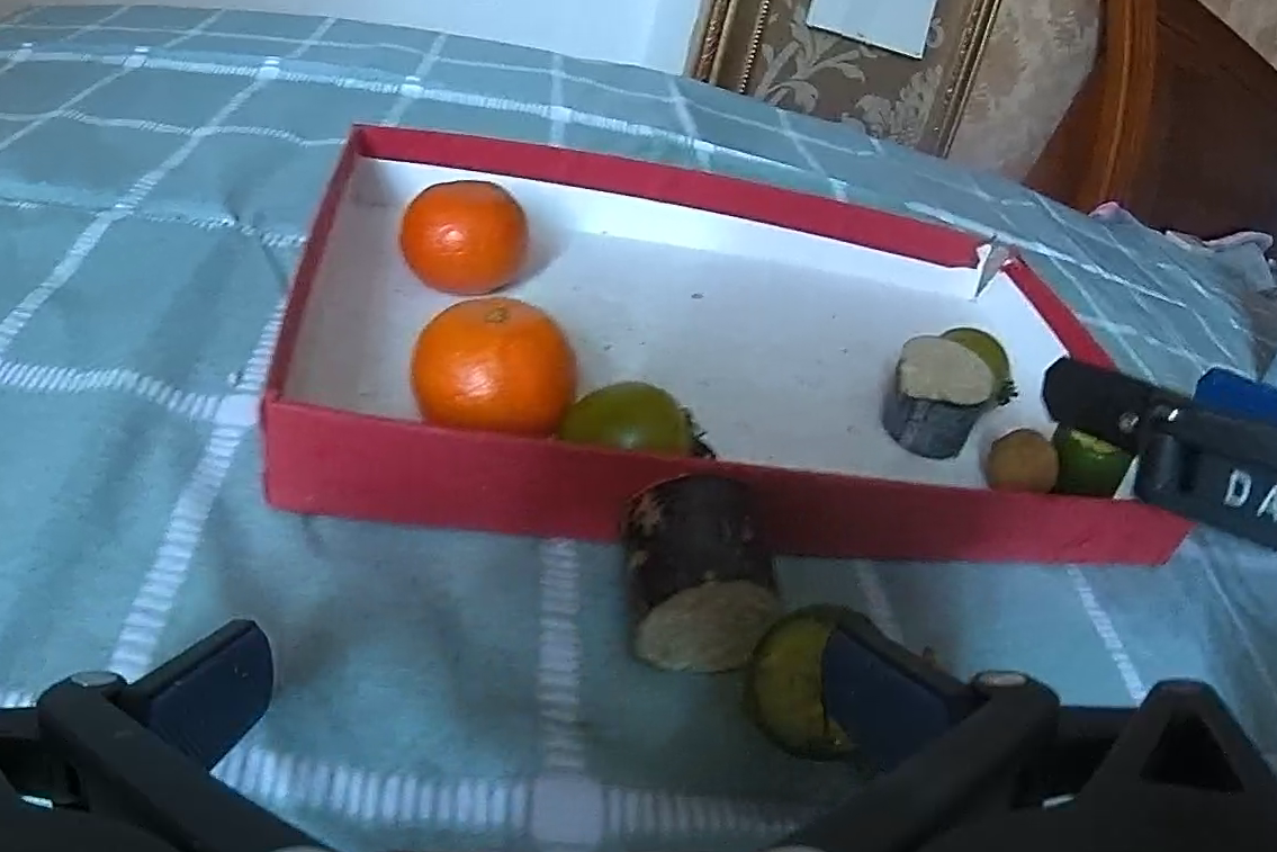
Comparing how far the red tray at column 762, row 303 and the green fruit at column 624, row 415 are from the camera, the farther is the red tray.
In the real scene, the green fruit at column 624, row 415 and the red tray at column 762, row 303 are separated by 15.2 cm, point to point.
